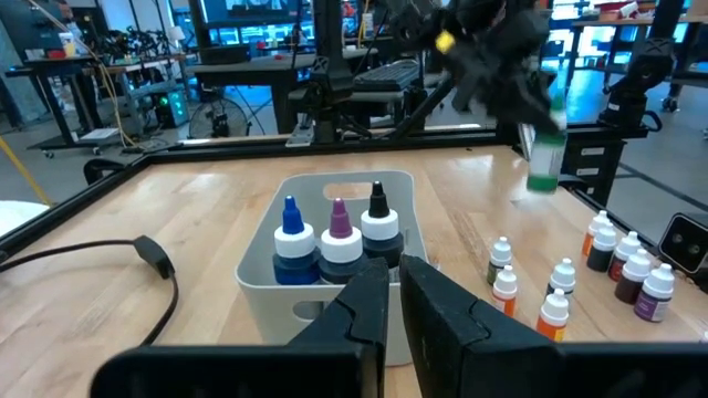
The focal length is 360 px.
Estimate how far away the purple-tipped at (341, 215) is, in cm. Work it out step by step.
Real span ≈ 2.6 cm
Endpoints: (341, 199), (341, 238)
Span in pixels = 238 - 199 = 39 px
Distance = focal length × real span / span in pixels = 360 × 2.6 / 39 = 24.0 cm
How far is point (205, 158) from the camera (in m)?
0.725
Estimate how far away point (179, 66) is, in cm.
427.9
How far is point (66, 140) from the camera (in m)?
3.489
